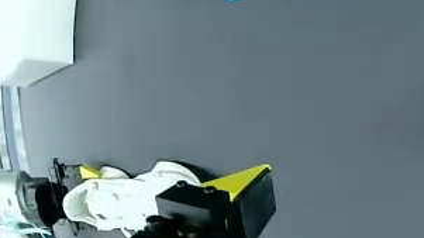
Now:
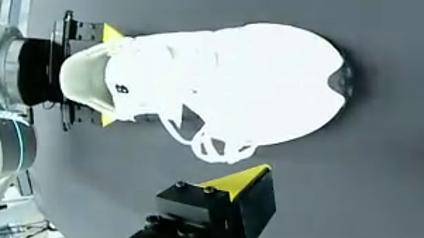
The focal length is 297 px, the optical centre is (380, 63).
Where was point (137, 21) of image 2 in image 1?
[101, 154]
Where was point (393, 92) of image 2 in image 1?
hidden
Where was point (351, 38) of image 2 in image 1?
[213, 165]
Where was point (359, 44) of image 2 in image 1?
[219, 168]
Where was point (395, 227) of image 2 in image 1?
out of view
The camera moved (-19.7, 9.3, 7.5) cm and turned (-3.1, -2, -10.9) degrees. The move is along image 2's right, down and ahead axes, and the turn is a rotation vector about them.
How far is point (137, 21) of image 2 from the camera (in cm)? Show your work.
Match in image 1: (101, 154)
Lens distortion: too large to triangulate
Depth ≈ 27.4 cm
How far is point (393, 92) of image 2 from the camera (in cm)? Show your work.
Match in image 1: hidden, so can't triangulate
Depth ≈ 25.9 cm
